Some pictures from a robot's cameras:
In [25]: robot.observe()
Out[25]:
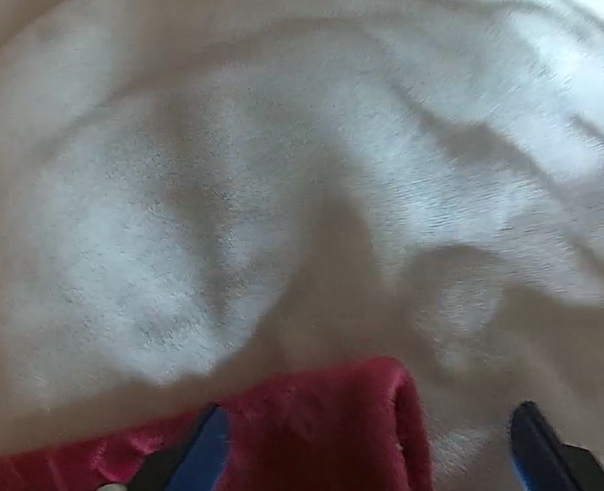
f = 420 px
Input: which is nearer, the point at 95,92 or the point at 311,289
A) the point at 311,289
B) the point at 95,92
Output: A
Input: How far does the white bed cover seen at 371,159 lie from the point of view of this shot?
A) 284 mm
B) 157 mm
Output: B
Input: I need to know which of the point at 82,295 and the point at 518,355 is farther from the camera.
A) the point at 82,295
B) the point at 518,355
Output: A
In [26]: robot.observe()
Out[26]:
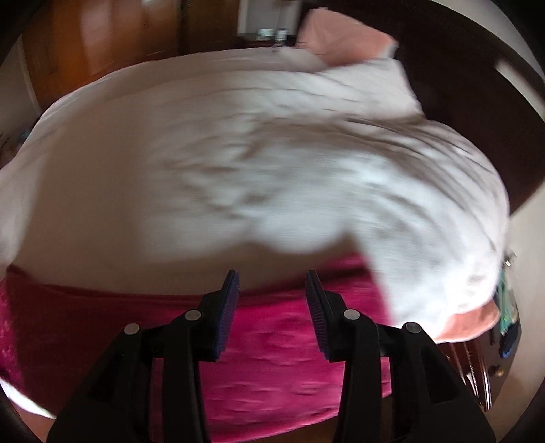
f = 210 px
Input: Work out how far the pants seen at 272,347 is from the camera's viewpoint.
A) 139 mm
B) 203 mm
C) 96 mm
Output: B
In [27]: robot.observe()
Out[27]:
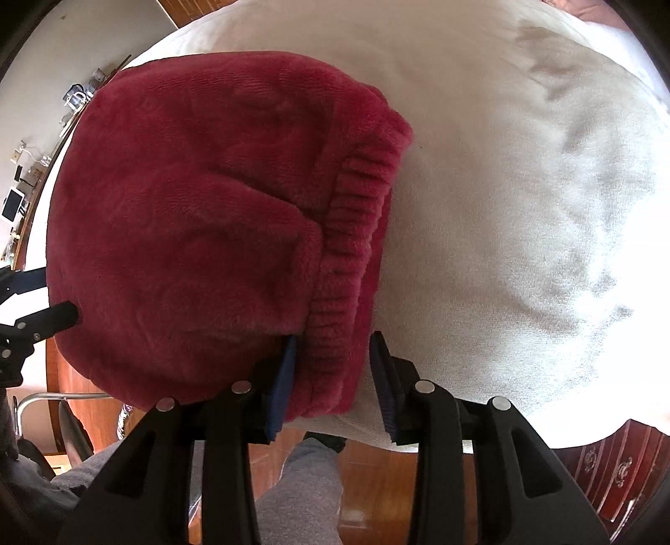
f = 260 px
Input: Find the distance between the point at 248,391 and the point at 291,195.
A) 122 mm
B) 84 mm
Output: B
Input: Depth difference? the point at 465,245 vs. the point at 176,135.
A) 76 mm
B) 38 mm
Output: B
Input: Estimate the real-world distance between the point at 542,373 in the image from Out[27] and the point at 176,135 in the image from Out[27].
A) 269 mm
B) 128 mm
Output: A
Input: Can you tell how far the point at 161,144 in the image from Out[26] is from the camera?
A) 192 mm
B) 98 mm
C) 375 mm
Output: C
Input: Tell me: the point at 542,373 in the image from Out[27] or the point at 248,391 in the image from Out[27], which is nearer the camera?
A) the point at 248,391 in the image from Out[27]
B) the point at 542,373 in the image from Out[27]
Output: A
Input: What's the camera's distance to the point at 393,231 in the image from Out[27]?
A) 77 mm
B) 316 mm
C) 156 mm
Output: C
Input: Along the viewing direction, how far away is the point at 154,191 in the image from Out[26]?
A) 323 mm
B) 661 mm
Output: A
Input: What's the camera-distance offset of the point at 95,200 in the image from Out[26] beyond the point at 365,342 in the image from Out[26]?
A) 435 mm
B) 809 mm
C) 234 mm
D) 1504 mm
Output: C
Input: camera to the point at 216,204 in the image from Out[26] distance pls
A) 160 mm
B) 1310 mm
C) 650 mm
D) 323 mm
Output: D
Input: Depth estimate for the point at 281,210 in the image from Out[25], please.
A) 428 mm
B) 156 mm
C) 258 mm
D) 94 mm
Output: B
